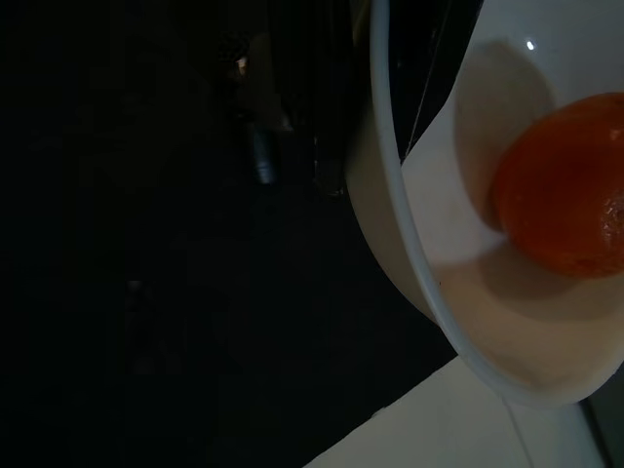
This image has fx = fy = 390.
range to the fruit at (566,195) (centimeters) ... 11
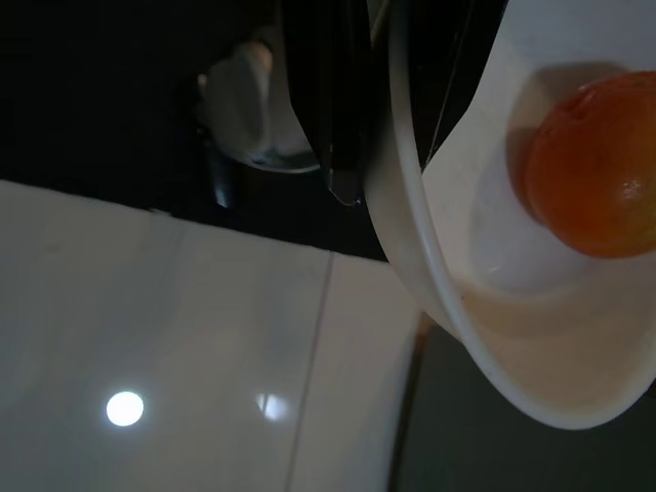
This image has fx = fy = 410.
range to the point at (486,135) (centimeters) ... 14
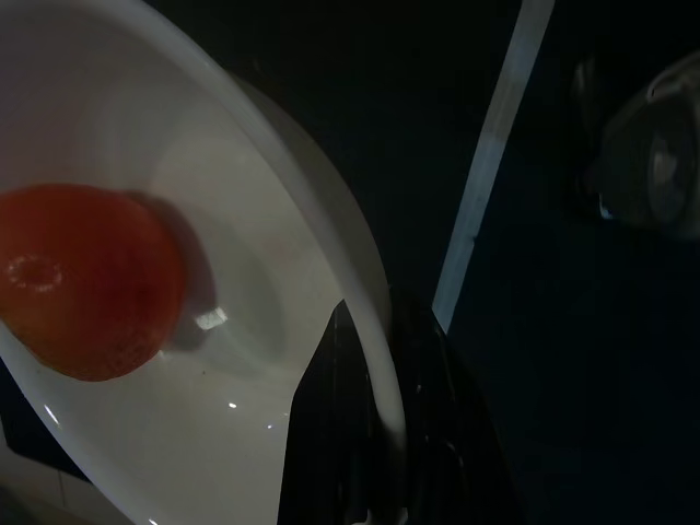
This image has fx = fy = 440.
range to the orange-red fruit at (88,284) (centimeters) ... 11
